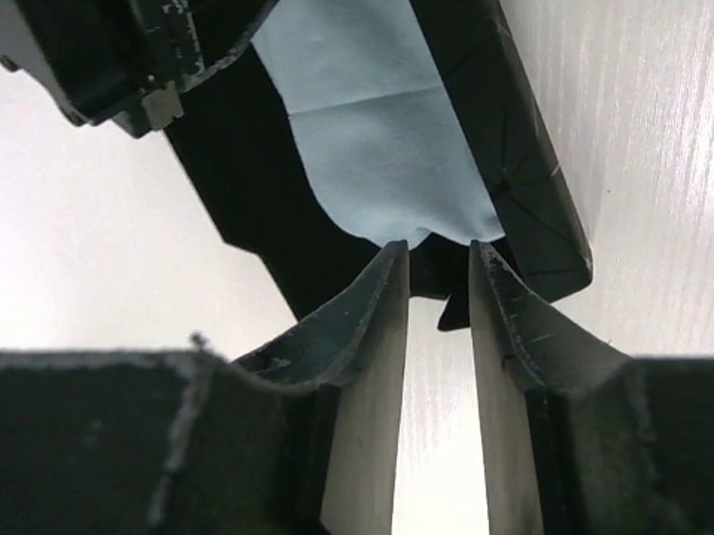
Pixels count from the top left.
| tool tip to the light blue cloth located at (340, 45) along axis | 7.0 cm |
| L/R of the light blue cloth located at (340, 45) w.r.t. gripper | left |
